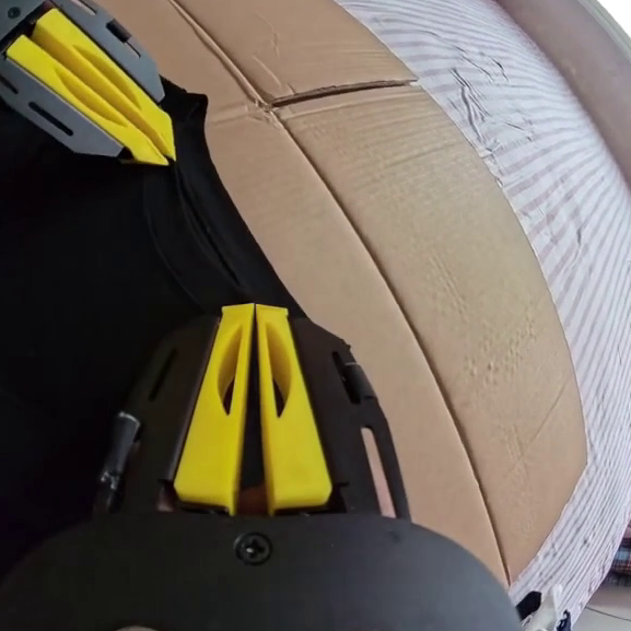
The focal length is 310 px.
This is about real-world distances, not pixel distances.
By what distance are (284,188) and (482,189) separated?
315 mm

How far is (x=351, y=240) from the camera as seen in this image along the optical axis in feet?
1.01

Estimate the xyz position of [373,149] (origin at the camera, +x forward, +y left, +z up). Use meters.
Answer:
(0.345, -0.077, 0.200)

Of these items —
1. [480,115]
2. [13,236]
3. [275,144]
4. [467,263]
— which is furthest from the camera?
[480,115]

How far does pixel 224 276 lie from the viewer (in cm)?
24.6

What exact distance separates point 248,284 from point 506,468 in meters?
0.40

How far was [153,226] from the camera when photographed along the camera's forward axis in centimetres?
22.8

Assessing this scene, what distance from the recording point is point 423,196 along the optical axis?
0.36 meters

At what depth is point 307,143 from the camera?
0.31 m

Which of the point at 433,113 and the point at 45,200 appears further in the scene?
the point at 433,113

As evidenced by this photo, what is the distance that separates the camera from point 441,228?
0.36m

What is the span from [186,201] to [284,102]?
18.8 cm

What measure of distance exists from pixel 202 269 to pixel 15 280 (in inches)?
6.52

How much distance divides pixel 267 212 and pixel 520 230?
1.332 ft

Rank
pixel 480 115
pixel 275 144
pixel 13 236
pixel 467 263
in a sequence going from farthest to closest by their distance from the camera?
pixel 480 115 > pixel 467 263 > pixel 275 144 > pixel 13 236

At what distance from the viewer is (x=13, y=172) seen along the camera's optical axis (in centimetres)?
17.7

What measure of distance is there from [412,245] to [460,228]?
95 millimetres

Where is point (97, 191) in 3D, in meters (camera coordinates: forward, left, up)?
(0.212, 0.188, 0.111)

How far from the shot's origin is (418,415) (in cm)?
30.3

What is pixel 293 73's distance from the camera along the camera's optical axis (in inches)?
12.90

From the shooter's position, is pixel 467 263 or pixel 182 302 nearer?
pixel 182 302

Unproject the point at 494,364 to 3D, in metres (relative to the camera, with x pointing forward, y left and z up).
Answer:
(0.358, -0.228, -0.061)

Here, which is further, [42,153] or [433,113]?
[433,113]
